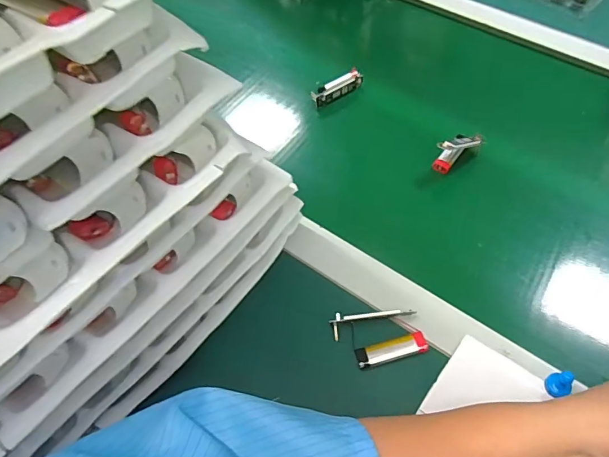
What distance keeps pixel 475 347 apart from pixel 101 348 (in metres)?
0.255

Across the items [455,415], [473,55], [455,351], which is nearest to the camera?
[455,415]

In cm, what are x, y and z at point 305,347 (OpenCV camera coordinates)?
(0.3, 9.5, 35.2)

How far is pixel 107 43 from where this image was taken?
7.81 inches

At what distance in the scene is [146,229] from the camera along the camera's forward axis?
24.1cm

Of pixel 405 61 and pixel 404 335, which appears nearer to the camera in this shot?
pixel 404 335

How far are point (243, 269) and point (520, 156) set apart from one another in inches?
47.10

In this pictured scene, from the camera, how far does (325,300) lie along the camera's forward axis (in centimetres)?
36.4

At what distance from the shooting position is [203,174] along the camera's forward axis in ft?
0.837

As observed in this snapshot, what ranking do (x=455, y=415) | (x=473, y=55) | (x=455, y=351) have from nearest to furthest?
(x=455, y=415) → (x=455, y=351) → (x=473, y=55)

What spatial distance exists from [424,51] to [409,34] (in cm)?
6.6

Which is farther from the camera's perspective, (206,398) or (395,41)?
(395,41)

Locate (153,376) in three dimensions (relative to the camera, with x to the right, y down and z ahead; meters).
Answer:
(-0.104, 0.105, 0.328)

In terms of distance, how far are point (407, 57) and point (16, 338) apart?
135.3cm

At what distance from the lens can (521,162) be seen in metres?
1.281

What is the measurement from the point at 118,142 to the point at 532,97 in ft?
4.146

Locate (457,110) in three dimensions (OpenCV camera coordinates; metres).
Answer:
(0.480, -0.364, 1.355)

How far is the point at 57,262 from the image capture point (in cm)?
24.1

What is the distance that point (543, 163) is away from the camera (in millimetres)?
1236

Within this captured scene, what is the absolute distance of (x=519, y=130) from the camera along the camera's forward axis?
1.269 m

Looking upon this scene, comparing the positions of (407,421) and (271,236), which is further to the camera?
(271,236)

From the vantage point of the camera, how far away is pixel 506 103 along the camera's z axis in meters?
1.268

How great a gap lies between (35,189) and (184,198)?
6.6 cm
